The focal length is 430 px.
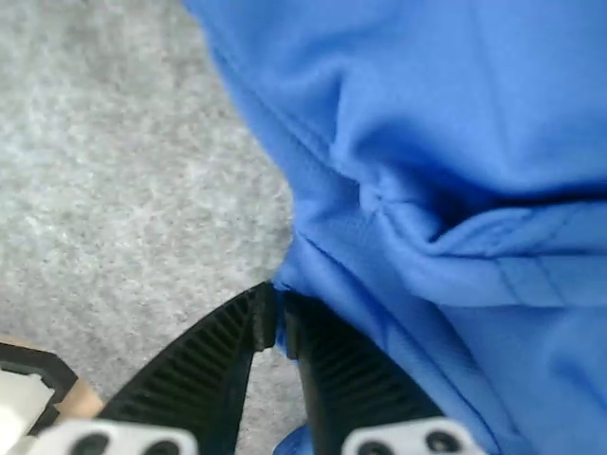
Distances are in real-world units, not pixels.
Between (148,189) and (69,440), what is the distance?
0.06 metres

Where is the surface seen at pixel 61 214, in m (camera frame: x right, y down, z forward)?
(-0.067, -0.004, 0.114)

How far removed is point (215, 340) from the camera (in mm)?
101

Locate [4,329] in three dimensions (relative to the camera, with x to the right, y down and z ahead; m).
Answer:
(-0.105, 0.034, 0.145)

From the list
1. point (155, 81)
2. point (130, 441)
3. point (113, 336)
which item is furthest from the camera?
point (113, 336)

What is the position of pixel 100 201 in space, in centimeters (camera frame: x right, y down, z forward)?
(-5.4, -0.7, 11.0)

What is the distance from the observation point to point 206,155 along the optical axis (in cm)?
9.8

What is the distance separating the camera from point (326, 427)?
8.1 centimetres

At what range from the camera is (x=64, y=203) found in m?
0.11

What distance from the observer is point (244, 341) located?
10.4cm

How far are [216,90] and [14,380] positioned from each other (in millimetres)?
130

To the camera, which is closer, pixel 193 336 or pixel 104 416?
pixel 104 416

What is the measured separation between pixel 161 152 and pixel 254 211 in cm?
2.5

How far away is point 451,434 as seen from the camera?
0.07m

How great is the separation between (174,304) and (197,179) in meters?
0.04

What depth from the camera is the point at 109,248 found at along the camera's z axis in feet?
0.39

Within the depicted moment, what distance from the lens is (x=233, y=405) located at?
9.1 centimetres

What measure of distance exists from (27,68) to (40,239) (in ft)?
0.16

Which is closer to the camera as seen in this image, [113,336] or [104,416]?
[104,416]

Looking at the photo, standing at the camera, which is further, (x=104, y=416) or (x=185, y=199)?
(x=185, y=199)

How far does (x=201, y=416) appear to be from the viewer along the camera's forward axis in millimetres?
82

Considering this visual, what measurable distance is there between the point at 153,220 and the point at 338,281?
0.05 metres

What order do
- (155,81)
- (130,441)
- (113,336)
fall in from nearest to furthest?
(130,441) < (155,81) < (113,336)
